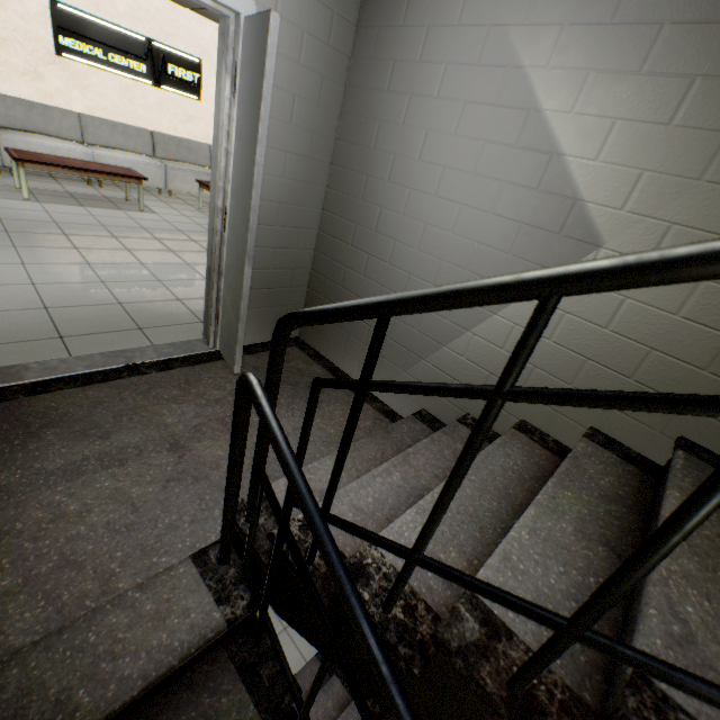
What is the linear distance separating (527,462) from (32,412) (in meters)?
2.58

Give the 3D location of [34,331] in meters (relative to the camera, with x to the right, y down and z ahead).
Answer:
(-2.29, -0.20, 2.53)

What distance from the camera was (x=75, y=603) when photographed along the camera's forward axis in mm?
1266

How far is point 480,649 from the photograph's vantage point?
2.65ft

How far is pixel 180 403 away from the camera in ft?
7.45

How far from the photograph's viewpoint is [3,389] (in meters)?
2.01

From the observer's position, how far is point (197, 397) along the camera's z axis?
7.72 ft

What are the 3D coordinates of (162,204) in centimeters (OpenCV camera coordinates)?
(-374, -295, 681)

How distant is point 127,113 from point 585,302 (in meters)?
9.09

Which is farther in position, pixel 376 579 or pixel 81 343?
pixel 81 343

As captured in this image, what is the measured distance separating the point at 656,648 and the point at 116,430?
2.30 metres

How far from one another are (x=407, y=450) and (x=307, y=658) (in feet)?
12.8

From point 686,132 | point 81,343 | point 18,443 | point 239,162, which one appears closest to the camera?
point 686,132

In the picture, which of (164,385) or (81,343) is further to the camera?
(81,343)

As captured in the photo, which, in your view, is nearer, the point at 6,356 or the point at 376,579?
the point at 376,579

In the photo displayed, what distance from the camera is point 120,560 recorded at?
142cm

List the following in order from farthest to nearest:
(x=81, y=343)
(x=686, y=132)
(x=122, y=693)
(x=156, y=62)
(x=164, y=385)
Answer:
(x=156, y=62)
(x=81, y=343)
(x=164, y=385)
(x=686, y=132)
(x=122, y=693)

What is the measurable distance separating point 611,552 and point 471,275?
59.9 inches

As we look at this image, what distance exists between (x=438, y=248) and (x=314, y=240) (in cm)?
119

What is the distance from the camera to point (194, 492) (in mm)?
1756

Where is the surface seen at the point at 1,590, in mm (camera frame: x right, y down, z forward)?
(-1240, 796, 1246)

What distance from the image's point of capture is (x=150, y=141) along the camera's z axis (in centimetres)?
740

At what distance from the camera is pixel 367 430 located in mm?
2502
